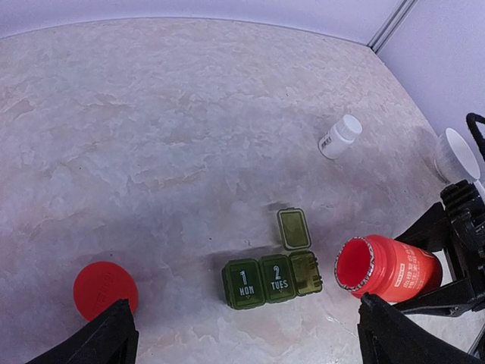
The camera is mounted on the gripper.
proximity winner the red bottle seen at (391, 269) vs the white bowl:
red bottle
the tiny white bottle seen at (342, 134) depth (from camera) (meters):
0.303
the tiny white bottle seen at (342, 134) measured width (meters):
0.031
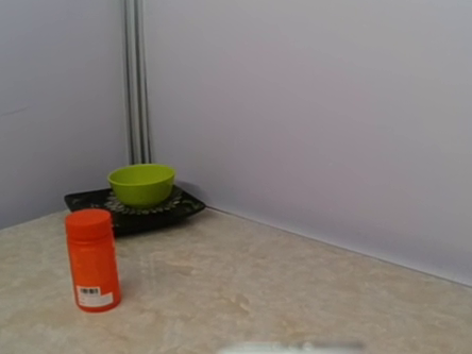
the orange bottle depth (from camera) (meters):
0.553
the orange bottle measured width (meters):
0.049
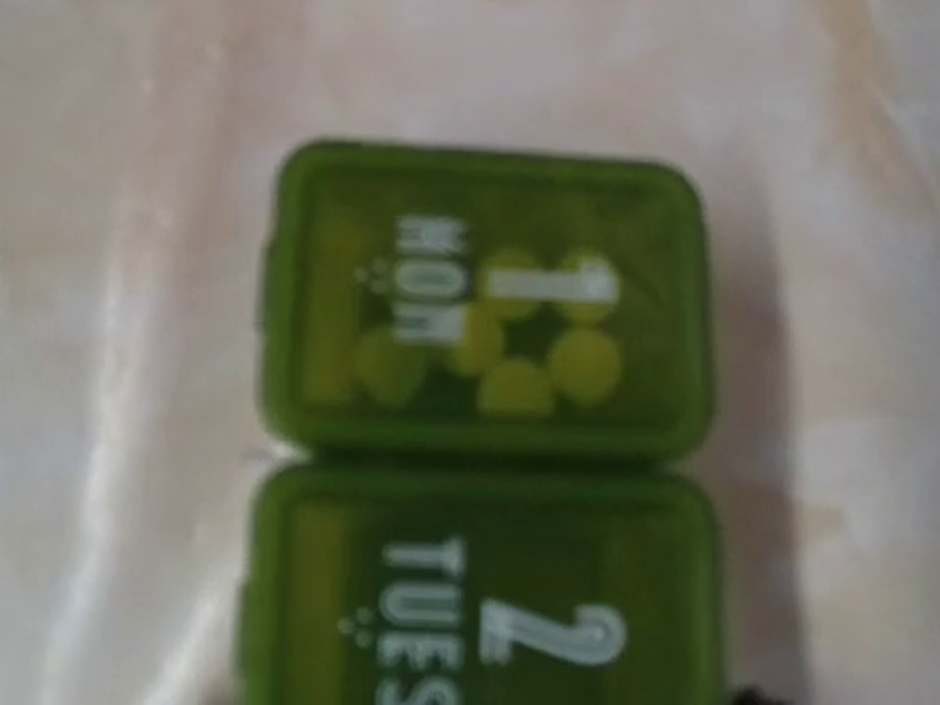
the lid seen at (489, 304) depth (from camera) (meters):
0.088
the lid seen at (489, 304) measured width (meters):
0.027
